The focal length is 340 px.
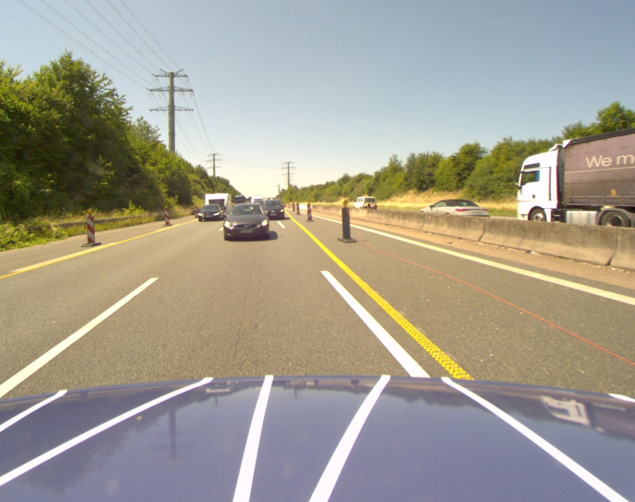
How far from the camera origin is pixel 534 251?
959 centimetres

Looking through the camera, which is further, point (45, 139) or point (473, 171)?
point (473, 171)

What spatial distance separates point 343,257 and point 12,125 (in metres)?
25.1

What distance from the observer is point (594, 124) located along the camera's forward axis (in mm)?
44525

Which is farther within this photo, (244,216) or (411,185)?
(411,185)

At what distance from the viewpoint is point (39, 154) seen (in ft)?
71.3

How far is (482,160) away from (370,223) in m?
38.4

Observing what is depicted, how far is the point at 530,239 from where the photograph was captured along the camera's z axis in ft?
32.4

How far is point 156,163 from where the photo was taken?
45.3 metres

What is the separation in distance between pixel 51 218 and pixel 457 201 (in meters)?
47.6

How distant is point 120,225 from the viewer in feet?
75.3

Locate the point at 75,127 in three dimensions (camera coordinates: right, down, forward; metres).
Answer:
(-21.13, -10.57, 26.06)

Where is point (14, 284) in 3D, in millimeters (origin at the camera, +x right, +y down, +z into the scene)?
(-6817, 784, 6993)

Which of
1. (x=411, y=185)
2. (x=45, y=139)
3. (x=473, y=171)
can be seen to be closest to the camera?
(x=45, y=139)

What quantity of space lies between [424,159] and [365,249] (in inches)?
2433

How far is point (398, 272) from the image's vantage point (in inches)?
313

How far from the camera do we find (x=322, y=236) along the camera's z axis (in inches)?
604

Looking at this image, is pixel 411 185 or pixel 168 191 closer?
pixel 168 191

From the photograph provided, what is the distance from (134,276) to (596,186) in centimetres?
1757

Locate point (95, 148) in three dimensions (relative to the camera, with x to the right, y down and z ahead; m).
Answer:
(-23.06, -10.48, 31.64)

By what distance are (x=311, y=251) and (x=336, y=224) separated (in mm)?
9869

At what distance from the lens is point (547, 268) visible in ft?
27.9

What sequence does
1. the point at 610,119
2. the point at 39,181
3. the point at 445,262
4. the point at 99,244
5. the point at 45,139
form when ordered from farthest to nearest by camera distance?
the point at 610,119, the point at 45,139, the point at 39,181, the point at 99,244, the point at 445,262
